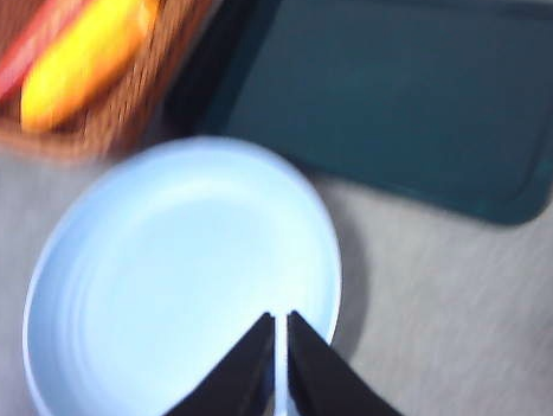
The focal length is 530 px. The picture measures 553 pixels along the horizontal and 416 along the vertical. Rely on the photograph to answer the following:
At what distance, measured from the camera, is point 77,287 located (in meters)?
0.348

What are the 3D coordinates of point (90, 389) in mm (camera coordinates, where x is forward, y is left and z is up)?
(319, 110, -107)

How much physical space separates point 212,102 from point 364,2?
13.1 centimetres

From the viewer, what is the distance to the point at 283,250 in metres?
0.325

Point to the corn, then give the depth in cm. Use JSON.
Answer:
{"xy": [91, 49], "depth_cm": 37.9}

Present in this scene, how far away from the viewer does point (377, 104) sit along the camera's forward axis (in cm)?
34.7

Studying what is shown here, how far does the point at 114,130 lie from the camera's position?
332 millimetres

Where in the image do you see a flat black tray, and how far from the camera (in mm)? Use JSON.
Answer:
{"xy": [411, 94], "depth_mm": 342}

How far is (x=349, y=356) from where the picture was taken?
293mm

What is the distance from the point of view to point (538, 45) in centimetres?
33.1

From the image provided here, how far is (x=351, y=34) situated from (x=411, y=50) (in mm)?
46

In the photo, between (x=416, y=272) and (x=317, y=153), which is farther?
(x=317, y=153)

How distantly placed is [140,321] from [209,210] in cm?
8.2

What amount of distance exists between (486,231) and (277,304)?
12.5cm

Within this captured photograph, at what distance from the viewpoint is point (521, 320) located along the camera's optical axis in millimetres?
275

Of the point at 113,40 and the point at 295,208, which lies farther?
the point at 113,40

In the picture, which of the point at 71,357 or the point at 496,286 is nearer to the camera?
the point at 496,286

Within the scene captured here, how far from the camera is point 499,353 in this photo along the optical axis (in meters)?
0.272

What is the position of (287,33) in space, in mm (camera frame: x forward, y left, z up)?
(393, -8, 129)
